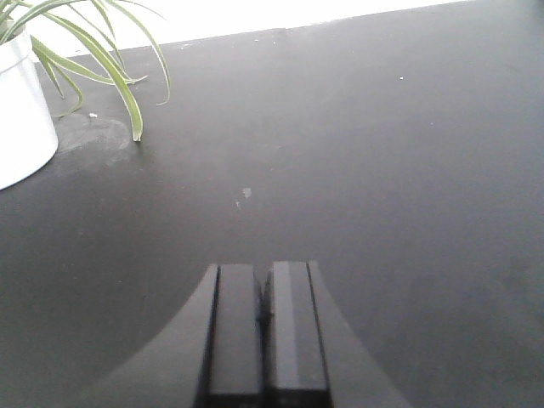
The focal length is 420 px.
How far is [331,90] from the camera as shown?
519mm

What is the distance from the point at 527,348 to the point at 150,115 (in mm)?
453

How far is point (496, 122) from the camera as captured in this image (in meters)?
0.407

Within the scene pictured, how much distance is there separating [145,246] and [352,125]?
244 mm

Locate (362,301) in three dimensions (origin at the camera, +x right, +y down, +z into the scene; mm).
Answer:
(63, 73, 264)

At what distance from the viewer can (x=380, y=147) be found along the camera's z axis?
1.316ft

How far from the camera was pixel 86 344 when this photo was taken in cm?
26.4

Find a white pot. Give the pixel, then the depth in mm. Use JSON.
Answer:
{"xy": [21, 111], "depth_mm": 420}

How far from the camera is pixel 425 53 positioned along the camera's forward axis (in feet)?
1.860

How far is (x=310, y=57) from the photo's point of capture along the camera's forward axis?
2.037 feet

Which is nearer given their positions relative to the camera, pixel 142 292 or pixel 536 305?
pixel 536 305

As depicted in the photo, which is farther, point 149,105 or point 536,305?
point 149,105

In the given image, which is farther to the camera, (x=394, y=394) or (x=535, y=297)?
(x=535, y=297)

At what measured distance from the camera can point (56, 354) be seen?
0.260 m

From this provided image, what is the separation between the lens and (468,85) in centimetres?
47.7

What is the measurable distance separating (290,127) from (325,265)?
20.5 cm

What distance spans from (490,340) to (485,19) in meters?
0.572

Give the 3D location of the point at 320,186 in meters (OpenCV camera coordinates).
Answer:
(0.050, 0.001, 0.366)
